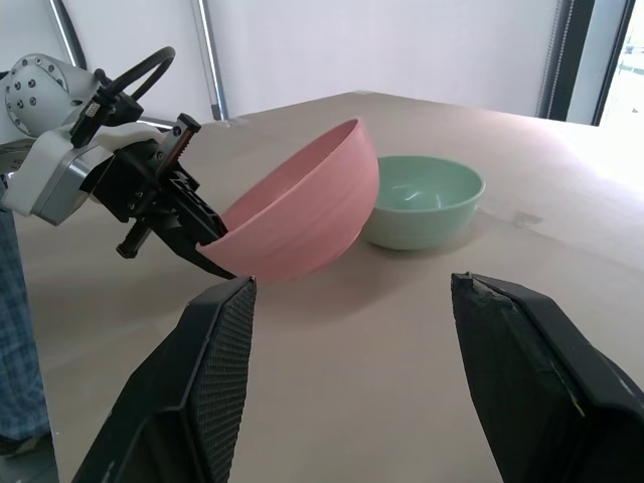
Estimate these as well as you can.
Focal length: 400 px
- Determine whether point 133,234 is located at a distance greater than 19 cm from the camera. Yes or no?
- Yes.
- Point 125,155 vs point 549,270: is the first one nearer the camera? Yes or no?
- Yes.
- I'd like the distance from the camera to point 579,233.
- Approximately 35.4 cm.
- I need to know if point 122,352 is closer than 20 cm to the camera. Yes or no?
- No.
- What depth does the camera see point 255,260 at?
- I'd estimate 24.0 cm.
